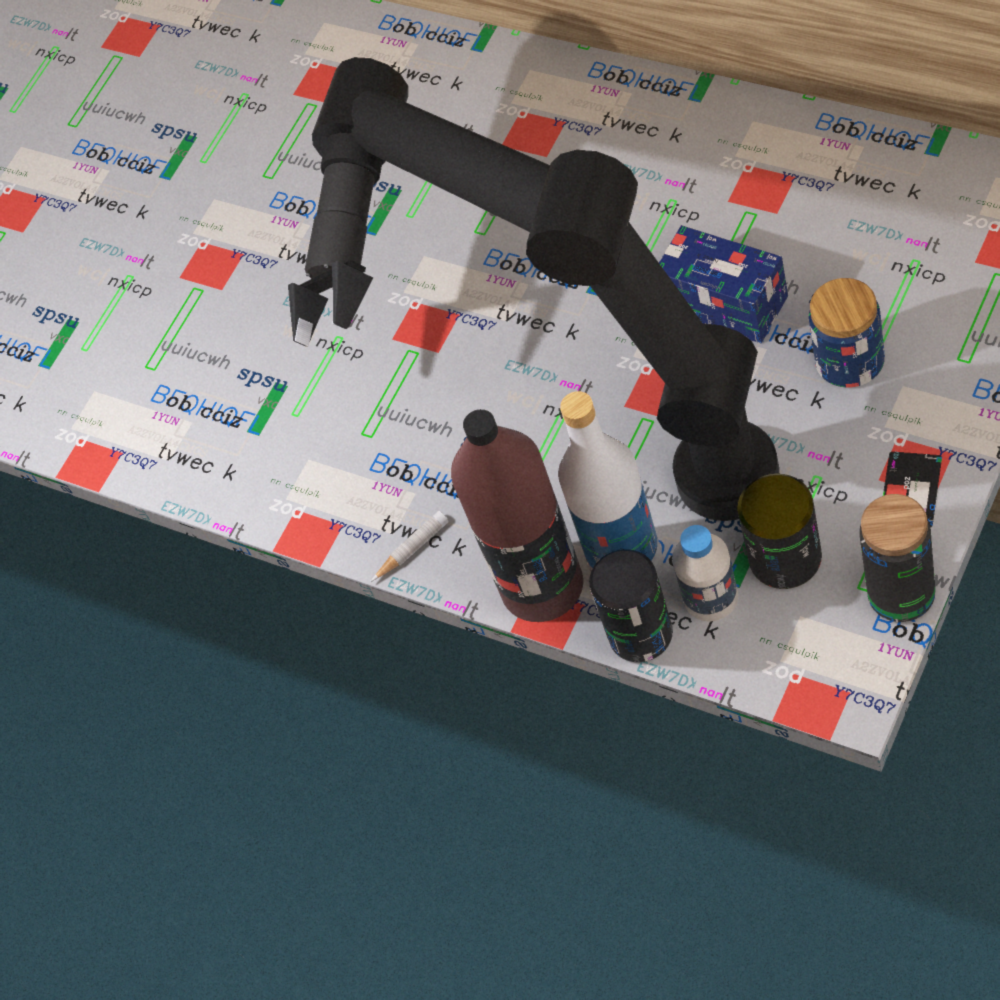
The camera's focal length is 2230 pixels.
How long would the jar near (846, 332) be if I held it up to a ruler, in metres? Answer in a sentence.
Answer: That's around 0.12 metres.
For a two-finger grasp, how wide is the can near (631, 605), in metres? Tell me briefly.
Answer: 0.06 metres
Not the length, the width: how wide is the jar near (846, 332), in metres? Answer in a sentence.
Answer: My estimate is 0.07 metres.
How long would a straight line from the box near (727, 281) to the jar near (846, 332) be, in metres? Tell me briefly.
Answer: Straight line: 0.16 metres.
